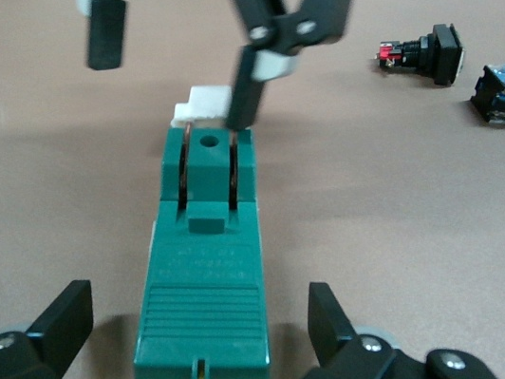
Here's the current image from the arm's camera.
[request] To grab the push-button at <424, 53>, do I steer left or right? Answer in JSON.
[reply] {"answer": "right"}
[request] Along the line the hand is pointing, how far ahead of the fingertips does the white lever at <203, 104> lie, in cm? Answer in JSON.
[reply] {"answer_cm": 3.9}
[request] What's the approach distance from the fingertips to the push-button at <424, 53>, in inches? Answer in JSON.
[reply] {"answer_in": 6.2}
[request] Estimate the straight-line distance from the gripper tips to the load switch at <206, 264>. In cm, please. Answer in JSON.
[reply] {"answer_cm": 3.4}
